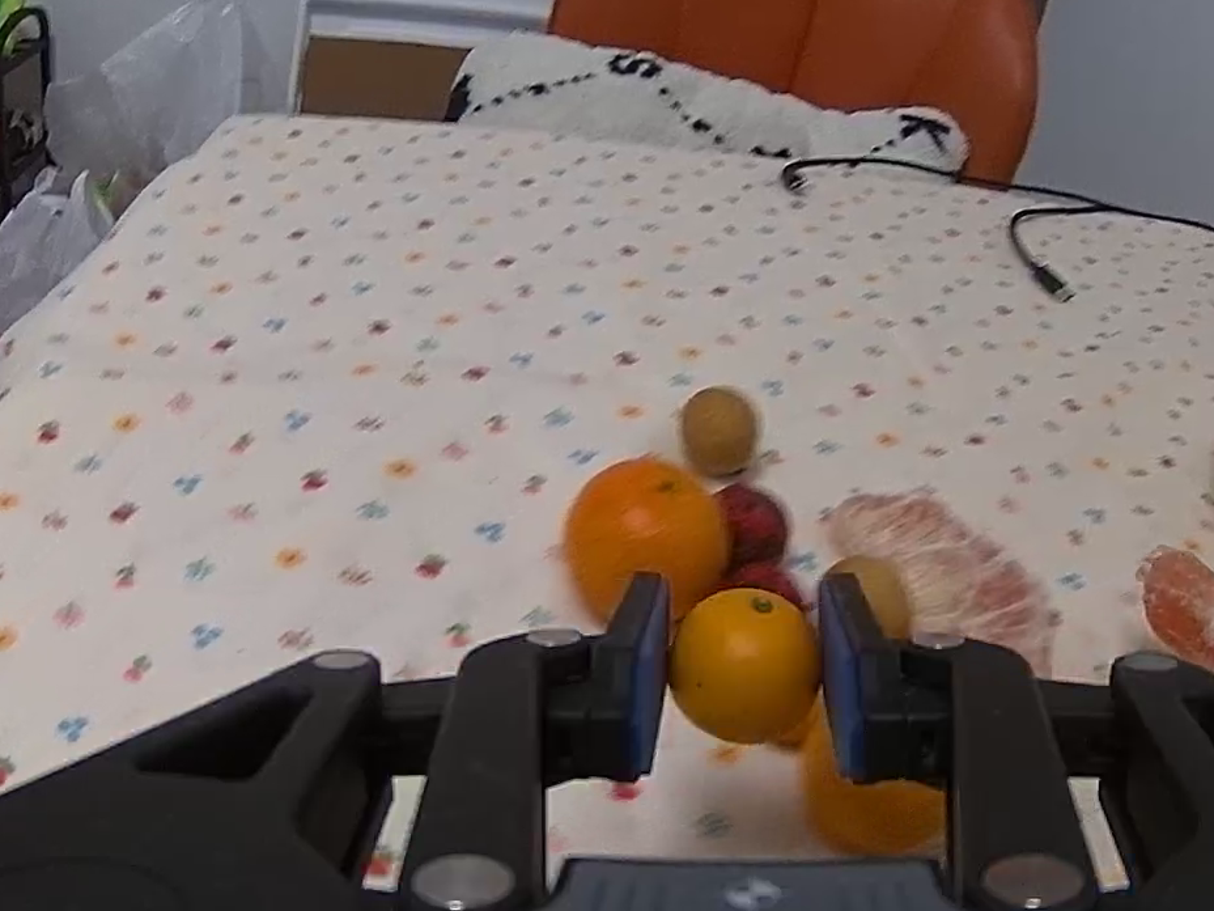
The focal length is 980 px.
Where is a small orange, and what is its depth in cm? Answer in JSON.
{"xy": [639, 517], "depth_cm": 22.7}
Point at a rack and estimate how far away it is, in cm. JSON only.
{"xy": [7, 174], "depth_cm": 127.3}
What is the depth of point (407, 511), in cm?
25.3
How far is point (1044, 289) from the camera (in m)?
0.488
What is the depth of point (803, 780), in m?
0.193
